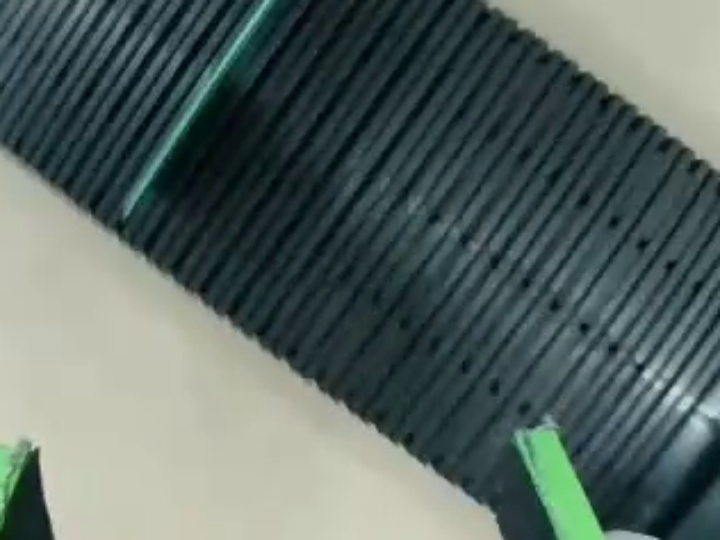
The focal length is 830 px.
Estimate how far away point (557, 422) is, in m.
0.334
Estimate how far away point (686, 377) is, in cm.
32.4
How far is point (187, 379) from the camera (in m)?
0.381
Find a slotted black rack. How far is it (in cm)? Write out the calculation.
Position in the image: (420, 203)
Opposite edges: (247, 331), (484, 3)
Size in pixels = √((484 − 247)² + (331 − 3)²) = 405 px
Actual size ≈ 17.6 cm
Distance = focal length × actual size ÷ size in pixels = 830 × 17.6 ÷ 405 = 36.1 cm
